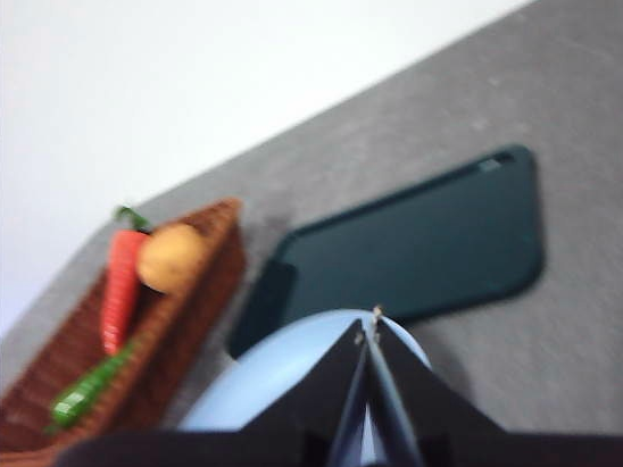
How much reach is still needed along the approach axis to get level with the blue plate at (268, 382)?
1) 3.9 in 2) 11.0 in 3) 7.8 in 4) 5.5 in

3)

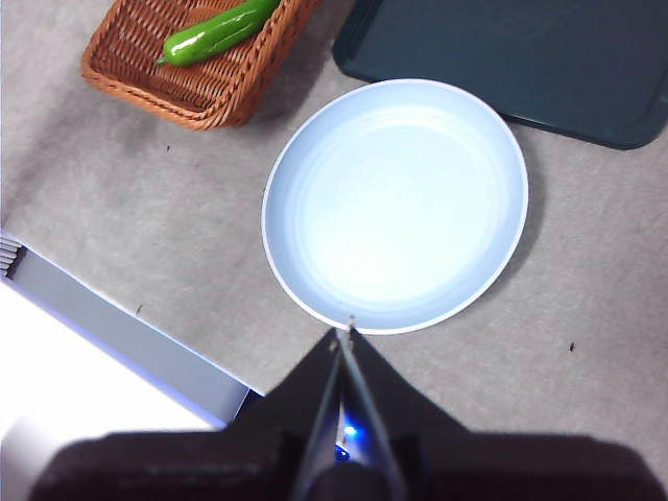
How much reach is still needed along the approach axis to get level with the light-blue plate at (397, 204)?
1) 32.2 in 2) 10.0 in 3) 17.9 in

2)

